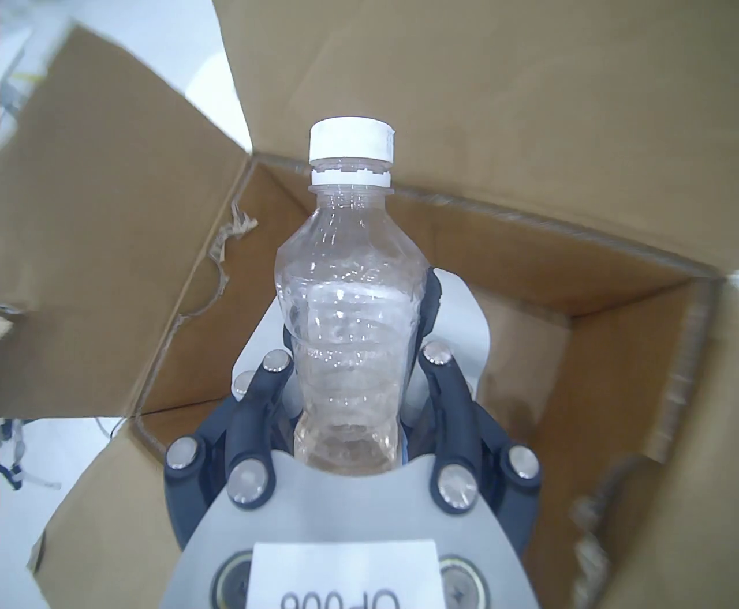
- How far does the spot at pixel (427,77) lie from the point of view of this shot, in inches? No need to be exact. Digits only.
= 5
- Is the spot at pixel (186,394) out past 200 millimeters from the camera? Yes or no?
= yes
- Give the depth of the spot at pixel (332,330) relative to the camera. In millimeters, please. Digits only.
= 92
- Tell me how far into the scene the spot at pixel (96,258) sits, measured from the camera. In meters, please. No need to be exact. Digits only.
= 0.16
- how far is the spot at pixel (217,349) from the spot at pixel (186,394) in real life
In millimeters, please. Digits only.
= 46
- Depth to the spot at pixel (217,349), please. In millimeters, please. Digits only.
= 257
